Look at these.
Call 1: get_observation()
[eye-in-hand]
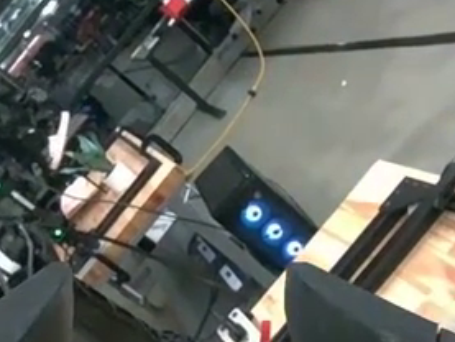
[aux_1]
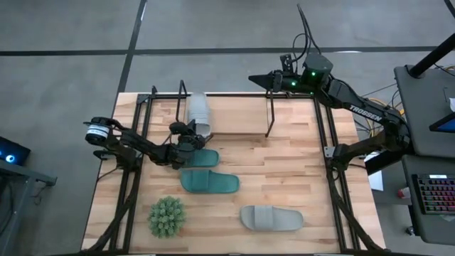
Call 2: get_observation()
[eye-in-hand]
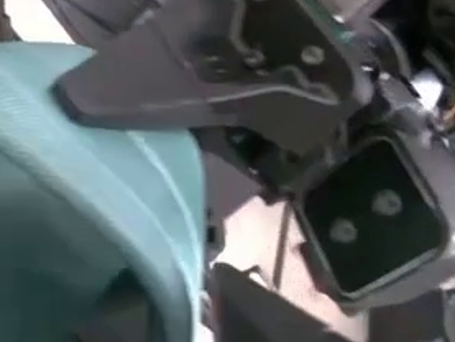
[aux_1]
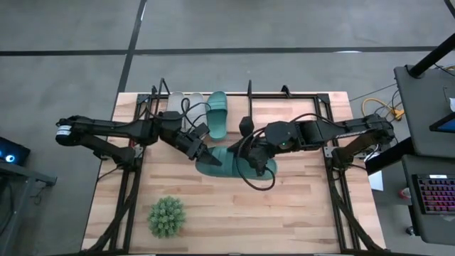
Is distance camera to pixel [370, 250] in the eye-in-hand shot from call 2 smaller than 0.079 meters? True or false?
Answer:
False.
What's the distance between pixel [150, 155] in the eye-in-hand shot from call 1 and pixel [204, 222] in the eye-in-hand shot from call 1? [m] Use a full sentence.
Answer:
A string stretched from pixel [150, 155] in the eye-in-hand shot from call 1 to pixel [204, 222] in the eye-in-hand shot from call 1 would measure 0.4 meters.
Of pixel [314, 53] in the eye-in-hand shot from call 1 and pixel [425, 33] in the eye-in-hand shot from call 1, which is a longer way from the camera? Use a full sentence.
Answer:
In terms of distance to the camera, between pixel [314, 53] in the eye-in-hand shot from call 1 and pixel [425, 33] in the eye-in-hand shot from call 1 the larger belongs to pixel [314, 53] in the eye-in-hand shot from call 1.
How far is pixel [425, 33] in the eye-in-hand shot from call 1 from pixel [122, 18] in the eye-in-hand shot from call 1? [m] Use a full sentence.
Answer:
The distance separating pixel [425, 33] in the eye-in-hand shot from call 1 and pixel [122, 18] in the eye-in-hand shot from call 1 is roughly 2.7 meters.
